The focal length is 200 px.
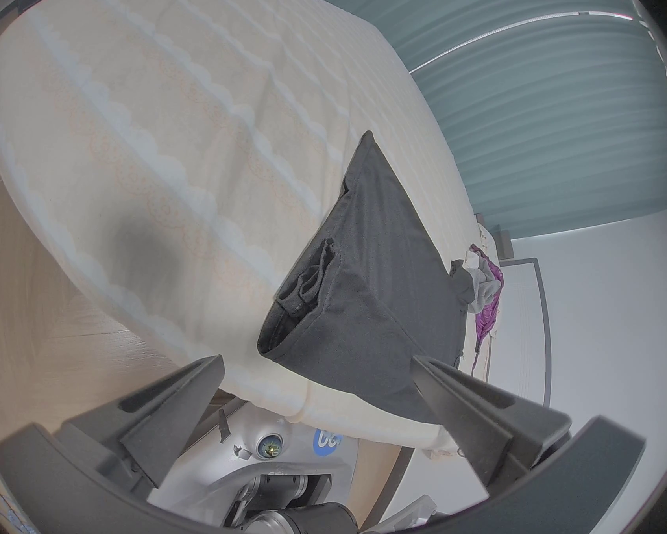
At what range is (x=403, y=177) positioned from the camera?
0.357 metres

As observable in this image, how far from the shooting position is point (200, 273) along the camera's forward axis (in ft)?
0.357

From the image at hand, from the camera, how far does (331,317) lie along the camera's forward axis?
0.569ft

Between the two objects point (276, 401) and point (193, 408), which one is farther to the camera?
point (276, 401)

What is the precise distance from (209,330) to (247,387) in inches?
2.20

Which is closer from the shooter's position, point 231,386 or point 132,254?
point 132,254

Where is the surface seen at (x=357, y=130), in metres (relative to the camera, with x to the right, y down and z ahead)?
(0.038, -0.198, 0.263)

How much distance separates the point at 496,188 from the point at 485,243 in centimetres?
56.6

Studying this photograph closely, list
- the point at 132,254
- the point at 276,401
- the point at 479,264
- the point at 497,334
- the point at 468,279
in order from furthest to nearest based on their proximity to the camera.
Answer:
1. the point at 497,334
2. the point at 479,264
3. the point at 468,279
4. the point at 276,401
5. the point at 132,254

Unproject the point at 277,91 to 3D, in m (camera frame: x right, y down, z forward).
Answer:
(-0.054, -0.176, 0.161)

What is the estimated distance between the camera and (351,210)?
220 millimetres

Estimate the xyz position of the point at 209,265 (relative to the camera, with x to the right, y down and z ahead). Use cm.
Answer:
(-7.6, -0.1, 11.3)

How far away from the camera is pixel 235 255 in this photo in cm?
12.6

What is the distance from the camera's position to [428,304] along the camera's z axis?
0.357 m

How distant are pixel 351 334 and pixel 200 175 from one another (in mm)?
180

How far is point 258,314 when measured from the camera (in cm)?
13.5

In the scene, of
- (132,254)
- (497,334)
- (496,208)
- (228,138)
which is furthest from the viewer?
(496,208)

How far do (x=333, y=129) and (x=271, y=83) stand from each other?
0.295ft

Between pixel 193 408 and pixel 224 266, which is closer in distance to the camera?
pixel 193 408

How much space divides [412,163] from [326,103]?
27.8 centimetres

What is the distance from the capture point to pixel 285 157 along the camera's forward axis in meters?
0.162

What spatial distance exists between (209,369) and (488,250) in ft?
5.535

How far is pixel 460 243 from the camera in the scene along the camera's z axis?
688 mm
